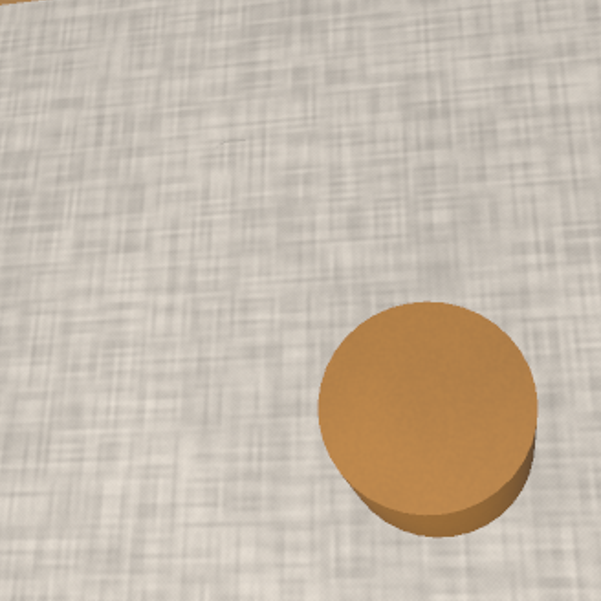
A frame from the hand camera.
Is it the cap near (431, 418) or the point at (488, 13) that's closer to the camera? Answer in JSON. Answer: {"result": "cap near (431, 418)"}
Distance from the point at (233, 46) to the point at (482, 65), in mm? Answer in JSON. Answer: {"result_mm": 55}
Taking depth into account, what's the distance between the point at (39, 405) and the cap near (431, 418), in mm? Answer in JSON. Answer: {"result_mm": 83}
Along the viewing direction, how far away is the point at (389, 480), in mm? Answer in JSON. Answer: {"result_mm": 155}
